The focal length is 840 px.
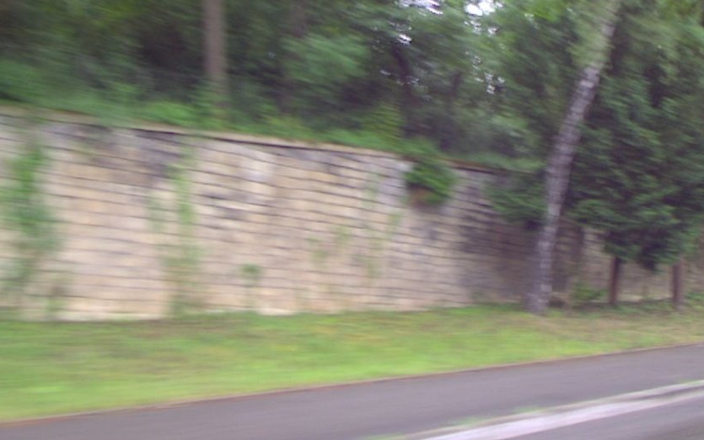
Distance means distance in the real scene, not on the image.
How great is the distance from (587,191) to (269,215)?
22.3ft

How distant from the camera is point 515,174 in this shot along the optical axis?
19873 mm

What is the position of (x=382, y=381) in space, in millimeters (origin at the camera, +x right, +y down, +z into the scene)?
(348, 1796, 9577)

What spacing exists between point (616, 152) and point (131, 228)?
10.8 m

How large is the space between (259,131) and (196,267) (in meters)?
2.82

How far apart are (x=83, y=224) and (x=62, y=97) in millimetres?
2327

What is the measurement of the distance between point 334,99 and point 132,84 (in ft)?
26.4

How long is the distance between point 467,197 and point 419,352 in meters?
7.37

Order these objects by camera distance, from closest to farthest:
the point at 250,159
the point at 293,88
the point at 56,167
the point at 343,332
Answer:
the point at 56,167, the point at 343,332, the point at 250,159, the point at 293,88

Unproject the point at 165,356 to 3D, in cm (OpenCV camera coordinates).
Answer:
(-233, 166, 1044)

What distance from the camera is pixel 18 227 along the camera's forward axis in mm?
12106

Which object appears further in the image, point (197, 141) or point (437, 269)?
point (437, 269)

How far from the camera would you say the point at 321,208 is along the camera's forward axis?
1587 cm

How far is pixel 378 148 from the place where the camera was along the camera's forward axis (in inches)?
661

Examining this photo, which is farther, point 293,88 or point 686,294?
point 686,294

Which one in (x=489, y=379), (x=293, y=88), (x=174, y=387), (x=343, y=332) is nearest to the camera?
(x=174, y=387)

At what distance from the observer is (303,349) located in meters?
11.7

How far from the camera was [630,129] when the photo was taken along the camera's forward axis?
1685 centimetres

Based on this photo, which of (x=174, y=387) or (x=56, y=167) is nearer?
(x=174, y=387)

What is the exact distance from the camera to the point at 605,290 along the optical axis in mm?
21474

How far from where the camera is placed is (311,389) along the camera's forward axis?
892 cm

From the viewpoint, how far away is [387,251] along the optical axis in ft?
55.6

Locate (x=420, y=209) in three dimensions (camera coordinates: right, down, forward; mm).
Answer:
(1440, -214, 17640)
